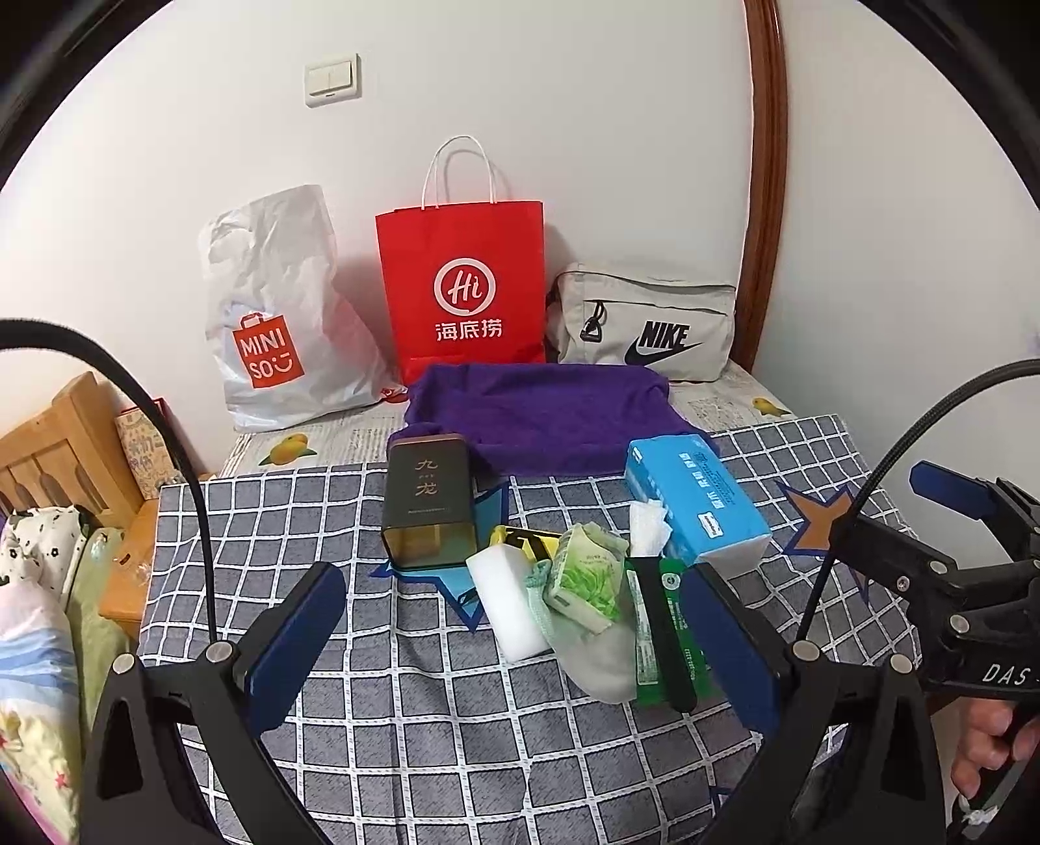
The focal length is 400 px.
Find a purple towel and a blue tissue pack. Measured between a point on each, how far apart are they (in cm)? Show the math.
Purple towel: at (546, 413), depth ≈ 53.4 cm
Blue tissue pack: at (693, 498), depth ≈ 33.0 cm
Gap across the image ≈ 14.8 cm
Depth gap = 53.4 − 33.0 = 20.4 cm
Distance = √(gap across the image² + depth gap²) = √(14.8² + 20.4²) = 25.2 cm
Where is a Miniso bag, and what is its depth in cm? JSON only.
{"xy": [280, 312], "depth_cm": 40.6}
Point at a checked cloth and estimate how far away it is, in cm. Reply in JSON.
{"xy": [273, 520], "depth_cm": 37.6}
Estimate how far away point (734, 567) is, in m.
0.31
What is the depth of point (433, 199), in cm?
53.3
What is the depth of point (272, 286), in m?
0.39
